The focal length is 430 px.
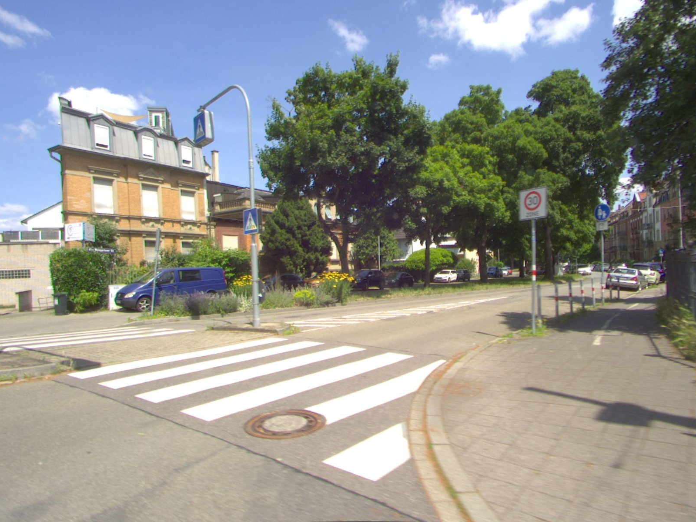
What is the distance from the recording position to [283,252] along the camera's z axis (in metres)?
30.8

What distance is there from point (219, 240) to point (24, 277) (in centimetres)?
2166

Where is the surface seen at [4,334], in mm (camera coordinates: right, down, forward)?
(-9621, 1996, 12268)

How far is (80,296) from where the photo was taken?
747 inches

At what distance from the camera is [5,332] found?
13.1 meters

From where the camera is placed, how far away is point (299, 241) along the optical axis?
30935mm

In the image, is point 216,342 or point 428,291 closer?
point 216,342

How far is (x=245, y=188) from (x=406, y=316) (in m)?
27.0

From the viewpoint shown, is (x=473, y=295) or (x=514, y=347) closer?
(x=514, y=347)

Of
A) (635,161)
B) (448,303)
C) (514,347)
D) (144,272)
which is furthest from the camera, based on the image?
(144,272)

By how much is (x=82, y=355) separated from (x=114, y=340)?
176 centimetres

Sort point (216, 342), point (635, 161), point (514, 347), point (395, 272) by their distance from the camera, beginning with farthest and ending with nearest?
1. point (395, 272)
2. point (635, 161)
3. point (216, 342)
4. point (514, 347)

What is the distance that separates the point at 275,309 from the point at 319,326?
6.24 m

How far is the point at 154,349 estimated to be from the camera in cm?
834

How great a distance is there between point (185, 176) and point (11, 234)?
28.8 meters

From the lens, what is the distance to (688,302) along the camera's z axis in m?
7.65

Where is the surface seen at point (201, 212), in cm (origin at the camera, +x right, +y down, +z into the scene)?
(-978, -311, 2893)

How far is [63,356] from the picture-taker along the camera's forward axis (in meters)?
7.71

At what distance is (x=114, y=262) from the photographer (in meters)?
24.3

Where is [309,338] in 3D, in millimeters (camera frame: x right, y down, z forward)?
(-812, 1601, 9186)

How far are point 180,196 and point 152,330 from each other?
18.1 metres

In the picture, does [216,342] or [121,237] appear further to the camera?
[121,237]

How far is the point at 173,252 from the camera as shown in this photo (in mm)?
25457
